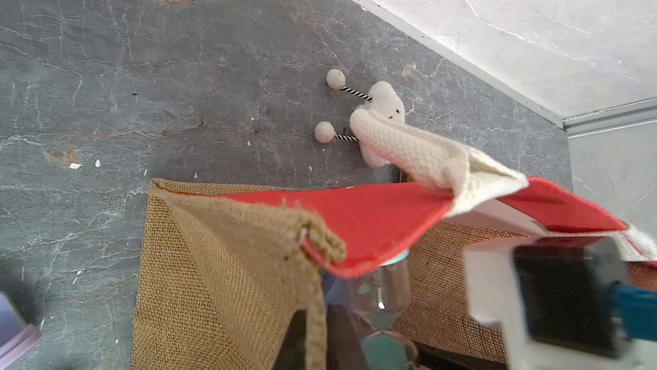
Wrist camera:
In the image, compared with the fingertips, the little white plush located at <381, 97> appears higher.
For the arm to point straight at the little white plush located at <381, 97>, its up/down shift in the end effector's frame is 2.6 cm down.
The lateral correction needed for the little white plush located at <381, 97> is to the right.
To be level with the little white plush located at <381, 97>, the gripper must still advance 28.6 cm.
